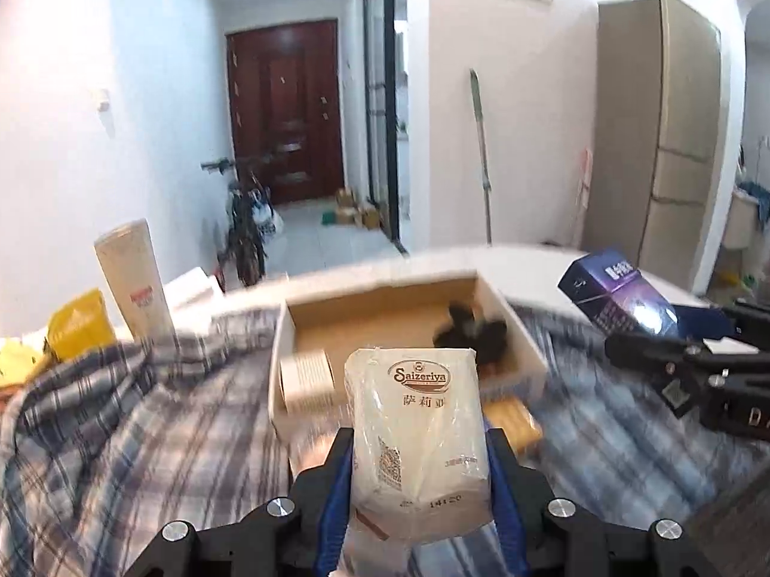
the white Saizeriya tissue pack grip opening	40 millimetres
estimated depth of the white Saizeriya tissue pack	102 millimetres
camera-to-shallow cardboard box @ 392,315 distance	443 millimetres
